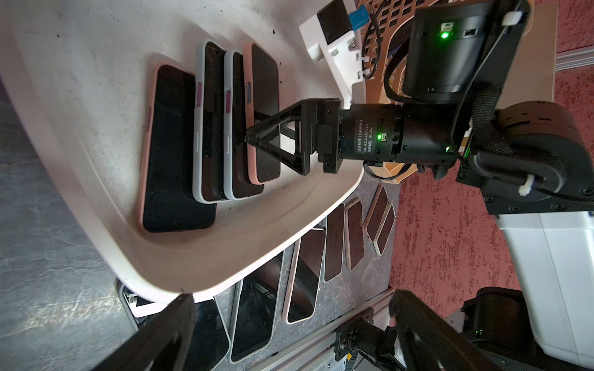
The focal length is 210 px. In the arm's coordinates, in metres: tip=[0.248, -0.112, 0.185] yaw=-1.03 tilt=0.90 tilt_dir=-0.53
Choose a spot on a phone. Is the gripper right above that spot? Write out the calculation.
Phone: at (170, 211)
Going straight down, the gripper lands at: (173, 229)
Error right in the picture ≈ -0.002 m
Error up in the picture ≈ 0.016 m
Picture right, in the arm's axes = (cos(yaw), sin(yaw)) = (cos(-1.03), sin(-1.03)) = (0.515, -0.857)
Picture up, in the arm's axes = (-sin(yaw), cos(yaw)) = (0.857, 0.515)
Move = error right × picture right + error up × picture up = -0.002 × (0.515, -0.857) + 0.016 × (0.857, 0.515) = (0.013, 0.010) m
Target = tip + move = (0.248, -0.112) + (0.013, 0.010) = (0.261, -0.102) m
Distance to move = √(0.013² + 0.010²) = 0.016 m
Lined up (within 0.02 m)? 0.016 < 0.02, so yes
